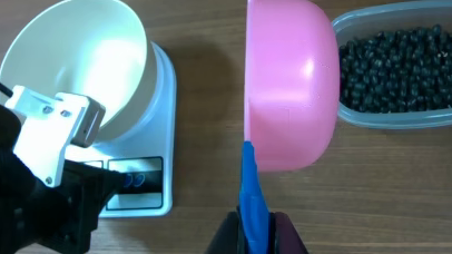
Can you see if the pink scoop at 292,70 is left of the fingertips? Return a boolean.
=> false
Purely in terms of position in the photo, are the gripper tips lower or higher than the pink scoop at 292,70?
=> lower
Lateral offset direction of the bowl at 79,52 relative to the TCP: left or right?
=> left
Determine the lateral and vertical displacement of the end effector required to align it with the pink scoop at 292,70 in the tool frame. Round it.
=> 1 cm right and 3 cm up
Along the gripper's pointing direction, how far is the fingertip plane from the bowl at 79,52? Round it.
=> 34 cm
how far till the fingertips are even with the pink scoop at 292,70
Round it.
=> 3 cm
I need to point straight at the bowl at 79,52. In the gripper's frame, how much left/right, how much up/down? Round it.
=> 22 cm left and 6 cm down
